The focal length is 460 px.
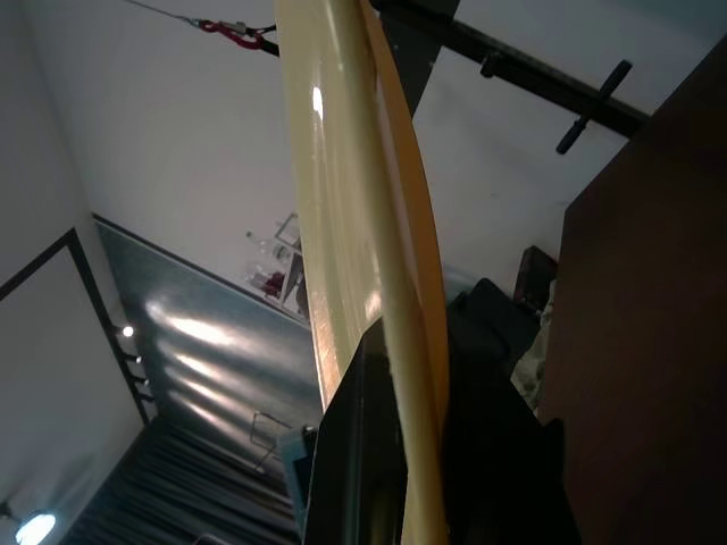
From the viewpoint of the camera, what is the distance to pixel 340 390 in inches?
2.94

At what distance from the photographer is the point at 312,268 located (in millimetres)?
210

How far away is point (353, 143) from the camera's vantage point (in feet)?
0.224

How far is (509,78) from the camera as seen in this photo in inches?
44.73

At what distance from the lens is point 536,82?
1.121m

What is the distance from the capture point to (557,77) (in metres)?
1.122

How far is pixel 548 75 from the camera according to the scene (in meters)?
1.117
